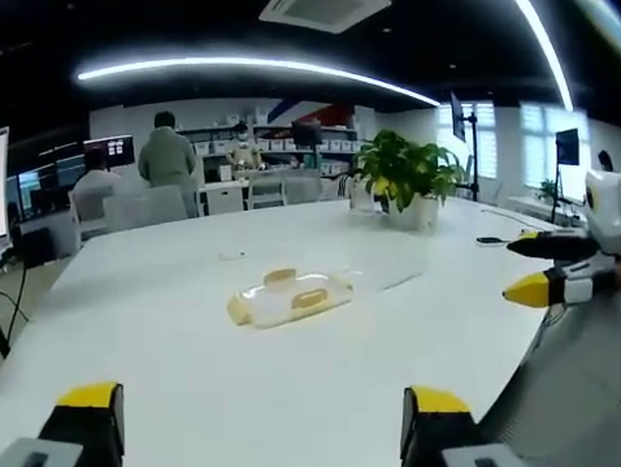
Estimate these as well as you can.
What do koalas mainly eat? Eucalyptus leaves
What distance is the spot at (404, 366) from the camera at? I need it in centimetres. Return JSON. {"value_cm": 27.9}
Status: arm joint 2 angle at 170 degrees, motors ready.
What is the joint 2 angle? The joint 2 angle is 170 degrees.
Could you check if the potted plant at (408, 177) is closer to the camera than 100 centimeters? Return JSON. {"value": true}
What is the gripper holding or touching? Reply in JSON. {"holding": null, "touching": null}
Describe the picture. A clear tray-like item with yellowish ends and a potted plant sit on a white table, with black-and-yellow grippers at the edges and people and shelves in the background.
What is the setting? It is an indoor office or lab space with desks, chairs and shelves.
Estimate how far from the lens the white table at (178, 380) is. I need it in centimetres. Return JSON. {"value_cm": 24.3}
